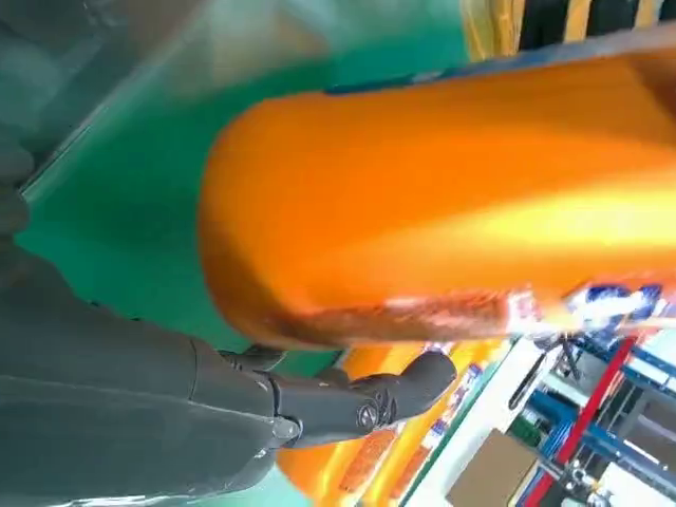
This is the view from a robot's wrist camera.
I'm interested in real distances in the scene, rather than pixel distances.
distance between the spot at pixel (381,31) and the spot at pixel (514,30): 15.1 cm
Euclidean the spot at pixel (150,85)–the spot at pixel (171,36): 2.1 cm
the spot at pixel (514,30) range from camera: 35.2 cm
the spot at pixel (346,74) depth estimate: 25.8 cm
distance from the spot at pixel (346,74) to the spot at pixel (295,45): 4.3 cm
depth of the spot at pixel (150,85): 18.2 cm
